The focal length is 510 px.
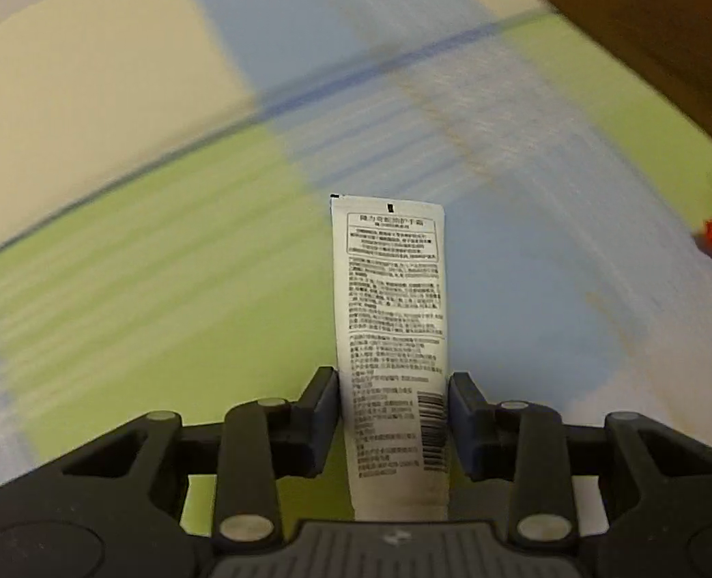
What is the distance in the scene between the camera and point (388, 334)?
0.15m

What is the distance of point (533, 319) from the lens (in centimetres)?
18.6

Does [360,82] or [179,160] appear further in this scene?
[360,82]

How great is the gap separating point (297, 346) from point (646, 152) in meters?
0.20

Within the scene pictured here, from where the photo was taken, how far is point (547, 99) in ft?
0.76

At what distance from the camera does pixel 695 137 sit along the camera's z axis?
0.760 feet

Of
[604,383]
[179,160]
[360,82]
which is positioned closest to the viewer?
[604,383]

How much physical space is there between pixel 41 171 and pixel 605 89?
0.946 ft

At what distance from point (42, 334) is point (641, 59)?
0.33 m

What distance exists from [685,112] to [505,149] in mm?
130

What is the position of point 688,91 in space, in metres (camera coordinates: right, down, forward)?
(0.185, -0.110, 0.226)

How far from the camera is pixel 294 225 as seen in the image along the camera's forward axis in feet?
0.64

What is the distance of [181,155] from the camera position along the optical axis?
203 mm

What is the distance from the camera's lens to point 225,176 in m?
0.20

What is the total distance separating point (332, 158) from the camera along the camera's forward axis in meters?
0.21

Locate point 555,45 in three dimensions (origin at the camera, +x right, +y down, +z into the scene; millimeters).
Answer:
(111, -137, 249)

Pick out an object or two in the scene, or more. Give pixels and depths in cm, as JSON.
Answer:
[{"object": "plaid tablecloth", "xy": [127, 205], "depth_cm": 19.3}]
